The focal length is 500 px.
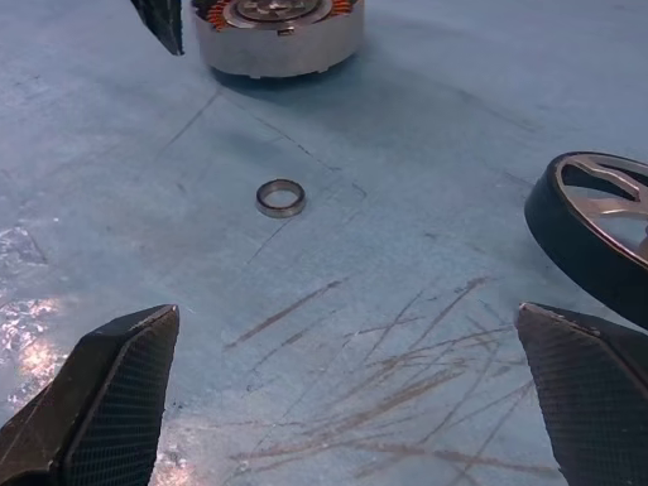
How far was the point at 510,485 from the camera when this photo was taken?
13.2 cm

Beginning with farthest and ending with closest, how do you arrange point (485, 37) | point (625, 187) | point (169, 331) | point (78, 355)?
point (485, 37) > point (625, 187) > point (169, 331) > point (78, 355)

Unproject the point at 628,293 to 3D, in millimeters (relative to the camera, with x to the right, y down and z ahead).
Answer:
(86, 15, 147)

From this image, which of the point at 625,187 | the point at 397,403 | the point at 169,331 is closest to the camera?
the point at 169,331

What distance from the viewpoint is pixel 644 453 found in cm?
6.9

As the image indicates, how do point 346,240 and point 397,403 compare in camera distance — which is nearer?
point 397,403

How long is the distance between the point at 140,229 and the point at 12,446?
15.0 centimetres

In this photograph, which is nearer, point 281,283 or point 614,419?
point 614,419

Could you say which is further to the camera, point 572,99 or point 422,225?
point 572,99

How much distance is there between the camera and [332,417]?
145 millimetres

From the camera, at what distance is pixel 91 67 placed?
0.986ft

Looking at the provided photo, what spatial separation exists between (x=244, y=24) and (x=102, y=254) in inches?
5.79

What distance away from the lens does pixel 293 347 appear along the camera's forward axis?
161mm

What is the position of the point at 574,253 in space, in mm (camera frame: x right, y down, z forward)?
(75, 3, 155)

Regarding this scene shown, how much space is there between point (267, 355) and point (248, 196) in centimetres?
7.9

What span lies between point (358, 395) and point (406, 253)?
0.06m

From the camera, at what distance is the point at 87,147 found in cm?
24.0

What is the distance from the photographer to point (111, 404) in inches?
2.69

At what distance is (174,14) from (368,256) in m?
0.13

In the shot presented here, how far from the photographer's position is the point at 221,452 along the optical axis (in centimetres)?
13.8

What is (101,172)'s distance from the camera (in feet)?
0.74

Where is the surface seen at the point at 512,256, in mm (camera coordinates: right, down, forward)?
(70, 5, 190)

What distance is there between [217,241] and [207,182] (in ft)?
0.12
